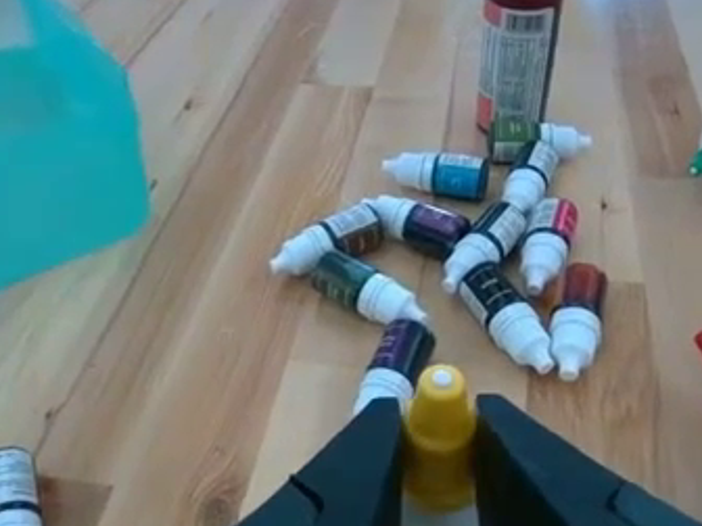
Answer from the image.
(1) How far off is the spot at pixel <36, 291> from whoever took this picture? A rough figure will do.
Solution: 11 inches.
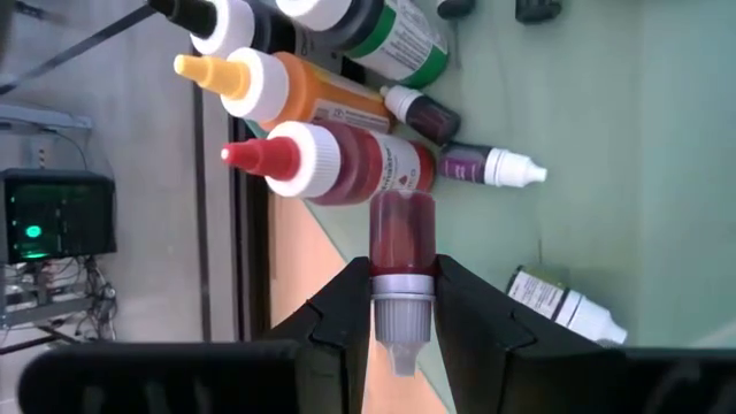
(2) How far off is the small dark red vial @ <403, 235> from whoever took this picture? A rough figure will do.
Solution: 4 inches.
